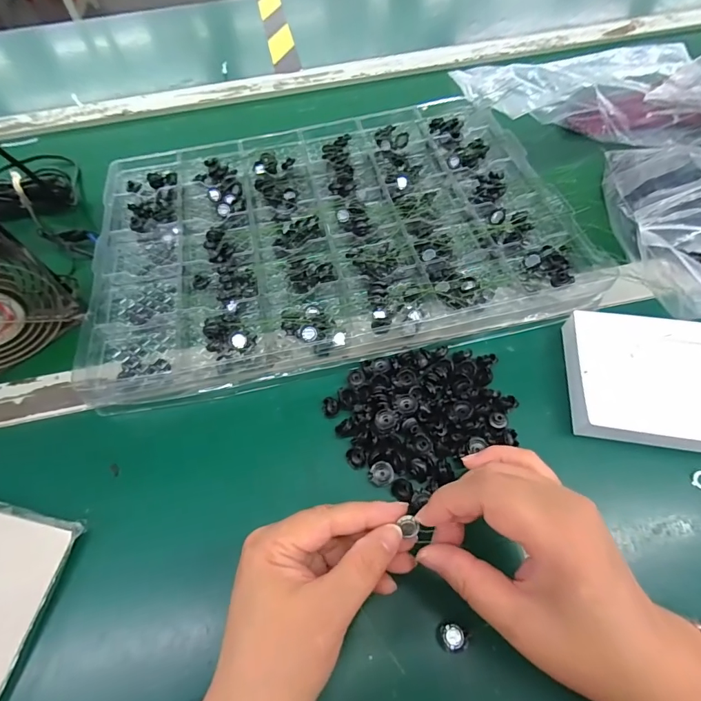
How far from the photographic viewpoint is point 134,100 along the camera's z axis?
0.577m

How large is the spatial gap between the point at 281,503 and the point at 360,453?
0.229 ft

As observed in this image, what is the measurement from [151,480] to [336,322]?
0.627 ft

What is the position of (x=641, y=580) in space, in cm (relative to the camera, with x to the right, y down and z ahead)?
(18.7, 14.7, 25.9)

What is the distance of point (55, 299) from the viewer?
0.352 meters

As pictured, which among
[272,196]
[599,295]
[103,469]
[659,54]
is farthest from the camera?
[659,54]

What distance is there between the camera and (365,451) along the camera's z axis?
0.296 meters

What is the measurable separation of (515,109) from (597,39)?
1.067 feet

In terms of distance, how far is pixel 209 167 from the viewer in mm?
457

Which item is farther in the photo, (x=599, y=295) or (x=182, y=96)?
(x=182, y=96)

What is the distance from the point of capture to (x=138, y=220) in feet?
1.382

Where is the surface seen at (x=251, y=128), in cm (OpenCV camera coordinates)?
(-13.9, -31.0, 55.9)

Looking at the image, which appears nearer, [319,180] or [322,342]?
[322,342]

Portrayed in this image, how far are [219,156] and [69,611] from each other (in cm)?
44.8

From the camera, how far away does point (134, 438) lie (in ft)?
1.056

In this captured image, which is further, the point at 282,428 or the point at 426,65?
the point at 426,65

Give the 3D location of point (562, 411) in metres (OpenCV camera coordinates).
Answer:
(0.166, 0.047, 0.315)

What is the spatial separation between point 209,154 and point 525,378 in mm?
421

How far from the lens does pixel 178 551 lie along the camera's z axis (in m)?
0.279

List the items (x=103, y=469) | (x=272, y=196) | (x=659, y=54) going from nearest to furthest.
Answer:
1. (x=103, y=469)
2. (x=272, y=196)
3. (x=659, y=54)

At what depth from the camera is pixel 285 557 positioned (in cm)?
19.5

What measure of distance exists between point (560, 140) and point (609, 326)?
323 millimetres

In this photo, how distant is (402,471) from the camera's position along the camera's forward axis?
29.2cm
